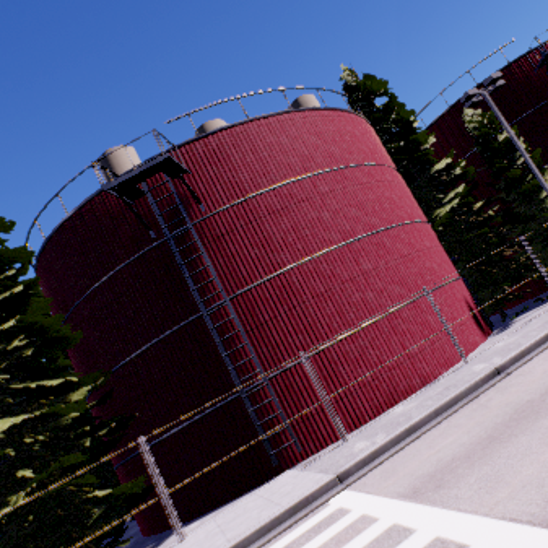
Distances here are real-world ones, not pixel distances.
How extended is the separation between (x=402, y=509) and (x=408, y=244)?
48.1 feet

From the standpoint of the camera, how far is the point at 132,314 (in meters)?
20.4

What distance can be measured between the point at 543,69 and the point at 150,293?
23.9 m

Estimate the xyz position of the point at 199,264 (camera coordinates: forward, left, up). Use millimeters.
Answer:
(19504, 2550, 426)

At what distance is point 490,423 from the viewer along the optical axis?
966 centimetres

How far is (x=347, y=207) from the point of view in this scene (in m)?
20.5

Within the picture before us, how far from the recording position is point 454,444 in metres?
9.73

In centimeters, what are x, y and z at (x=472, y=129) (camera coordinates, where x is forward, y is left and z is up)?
(2587, -1058, 772)

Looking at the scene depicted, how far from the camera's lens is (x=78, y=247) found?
2168 cm

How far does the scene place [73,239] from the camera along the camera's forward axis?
21780 mm

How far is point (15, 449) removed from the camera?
16.8 m

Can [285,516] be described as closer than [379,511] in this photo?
No

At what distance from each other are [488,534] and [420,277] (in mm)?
15823

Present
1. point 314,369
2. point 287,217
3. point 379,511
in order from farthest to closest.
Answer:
1. point 287,217
2. point 314,369
3. point 379,511

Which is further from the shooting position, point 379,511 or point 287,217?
point 287,217

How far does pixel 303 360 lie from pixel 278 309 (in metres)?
2.41

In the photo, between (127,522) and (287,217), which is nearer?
(287,217)

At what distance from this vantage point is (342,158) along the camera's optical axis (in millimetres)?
21568

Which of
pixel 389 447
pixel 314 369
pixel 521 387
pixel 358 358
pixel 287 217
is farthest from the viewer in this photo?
pixel 287 217

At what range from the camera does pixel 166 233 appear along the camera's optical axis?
19.6 m

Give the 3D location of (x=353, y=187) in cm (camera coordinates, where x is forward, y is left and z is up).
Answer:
(2114, -338, 361)

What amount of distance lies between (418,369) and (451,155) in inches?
548

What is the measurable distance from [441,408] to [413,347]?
17.4 ft
